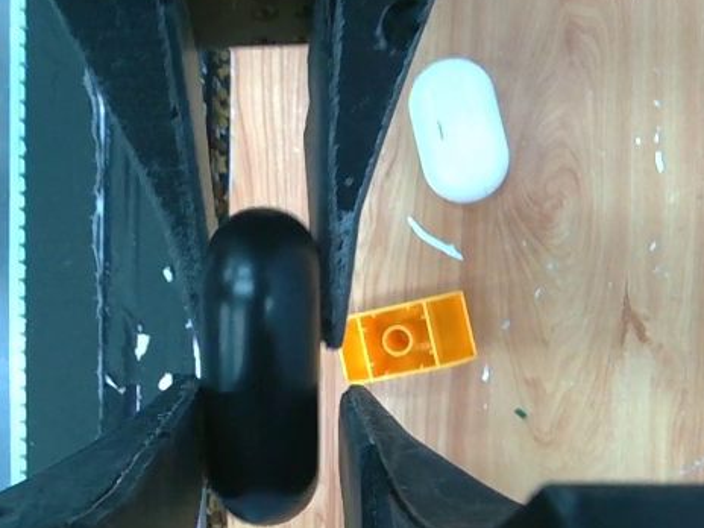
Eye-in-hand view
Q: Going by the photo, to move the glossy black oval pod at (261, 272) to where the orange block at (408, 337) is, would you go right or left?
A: Right.
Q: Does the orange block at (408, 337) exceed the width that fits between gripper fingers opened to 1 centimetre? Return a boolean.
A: True
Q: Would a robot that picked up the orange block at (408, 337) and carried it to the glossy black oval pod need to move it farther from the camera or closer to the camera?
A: Closer.
